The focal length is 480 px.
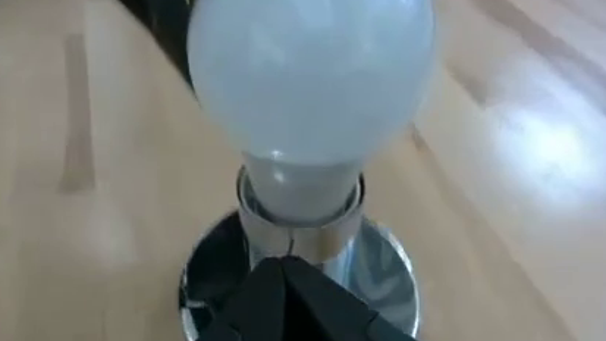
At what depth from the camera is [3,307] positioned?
197 mm

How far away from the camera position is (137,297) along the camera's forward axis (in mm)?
205

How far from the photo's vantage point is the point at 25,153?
0.264 meters

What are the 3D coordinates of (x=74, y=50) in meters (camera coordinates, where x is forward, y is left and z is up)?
(0.336, 0.168, 0.088)

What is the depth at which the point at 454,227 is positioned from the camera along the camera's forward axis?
24.0 cm

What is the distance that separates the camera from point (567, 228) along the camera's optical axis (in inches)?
9.54

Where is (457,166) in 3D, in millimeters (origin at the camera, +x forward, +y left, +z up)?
(268, -81, 2)

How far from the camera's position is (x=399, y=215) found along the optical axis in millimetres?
244

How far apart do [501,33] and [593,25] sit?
67 millimetres

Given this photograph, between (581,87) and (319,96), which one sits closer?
(319,96)

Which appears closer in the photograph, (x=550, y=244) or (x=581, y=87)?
(x=550, y=244)

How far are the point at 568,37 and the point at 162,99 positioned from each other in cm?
28.2

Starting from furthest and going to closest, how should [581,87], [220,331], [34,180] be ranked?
[581,87]
[34,180]
[220,331]

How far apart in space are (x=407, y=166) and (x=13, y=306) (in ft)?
0.681

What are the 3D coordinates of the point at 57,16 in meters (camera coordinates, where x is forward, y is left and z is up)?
(0.368, 0.198, 0.124)

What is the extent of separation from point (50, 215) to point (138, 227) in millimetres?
49

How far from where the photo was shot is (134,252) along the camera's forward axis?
22.1cm

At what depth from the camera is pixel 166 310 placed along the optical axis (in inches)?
7.92

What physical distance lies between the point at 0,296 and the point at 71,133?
0.111 metres

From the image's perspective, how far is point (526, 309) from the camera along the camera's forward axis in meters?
0.212

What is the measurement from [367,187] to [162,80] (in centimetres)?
15.7

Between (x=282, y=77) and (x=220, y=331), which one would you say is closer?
(x=220, y=331)

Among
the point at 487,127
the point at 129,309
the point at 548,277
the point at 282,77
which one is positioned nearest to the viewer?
the point at 282,77
